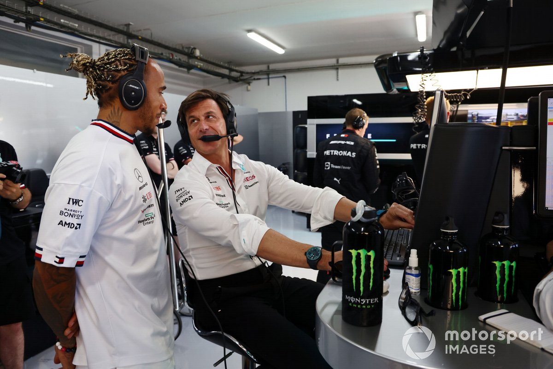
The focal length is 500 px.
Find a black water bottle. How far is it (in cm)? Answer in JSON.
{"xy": [362, 268], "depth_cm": 112.0}
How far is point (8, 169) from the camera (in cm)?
211.1
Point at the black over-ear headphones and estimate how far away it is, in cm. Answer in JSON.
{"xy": [134, 82], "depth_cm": 149.1}
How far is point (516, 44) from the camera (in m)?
1.61
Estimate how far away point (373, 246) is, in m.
1.12
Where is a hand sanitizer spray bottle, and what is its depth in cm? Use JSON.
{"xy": [413, 274], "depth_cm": 123.0}
